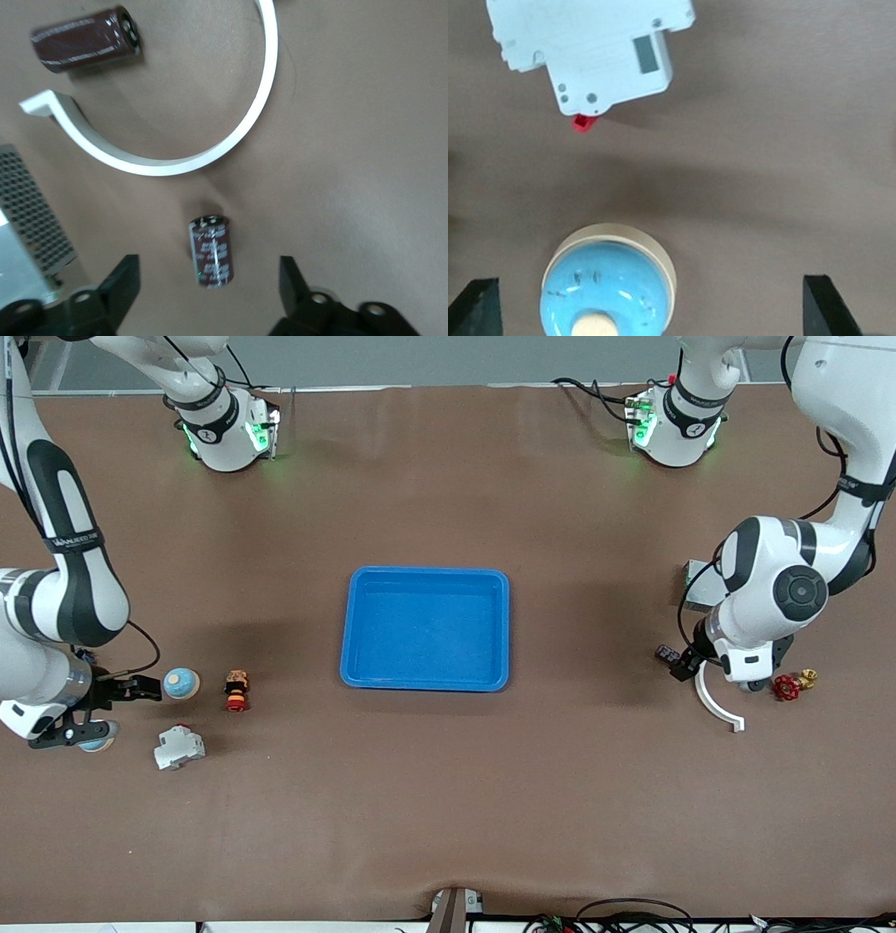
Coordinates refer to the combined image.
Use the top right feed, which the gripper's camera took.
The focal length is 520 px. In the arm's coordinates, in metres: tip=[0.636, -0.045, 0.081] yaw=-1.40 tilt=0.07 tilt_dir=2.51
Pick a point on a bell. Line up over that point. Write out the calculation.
Bell: at (605, 295)
Where the gripper would land: (669, 195)
Error right in the image ≈ -0.026 m
Error up in the image ≈ -0.032 m
Image right, in the arm's axes = (cos(yaw), sin(yaw)) = (cos(-1.40), sin(-1.40)) = (0.170, -0.985)
Image up, in the arm's axes = (-sin(yaw), cos(yaw)) = (0.985, 0.170)
Move = error right * image right + error up * image up = -0.026 * (0.170, -0.985) + (-0.032) * (0.985, 0.170) = (-0.036, 0.020) m
New position = tip + move = (0.636, -0.045) + (-0.036, 0.020) = (0.600, -0.025) m
Length of the move = sqrt((-0.036)^2 + 0.020^2) = 0.041 m
Lined up before moving (within 0.02 m)? 0.041 >= 0.02, so no
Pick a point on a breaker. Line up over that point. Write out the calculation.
Breaker: at (589, 24)
Where the gripper would land: (669, 195)
Error right in the image ≈ -0.027 m
Error up in the image ≈ 0.083 m
Image right, in the arm's axes = (cos(yaw), sin(yaw)) = (cos(-1.40), sin(-1.40)) = (0.170, -0.985)
Image up, in the arm's axes = (-sin(yaw), cos(yaw)) = (0.985, 0.170)
Move = error right * image right + error up * image up = -0.027 * (0.170, -0.985) + 0.083 * (0.985, 0.170) = (0.077, 0.041) m
New position = tip + move = (0.636, -0.045) + (0.077, 0.041) = (0.713, -0.004) m
Length of the move = sqrt(0.077^2 + 0.041^2) = 0.087 m
Lined up before moving (within 0.02 m)? 0.087 >= 0.02, so no
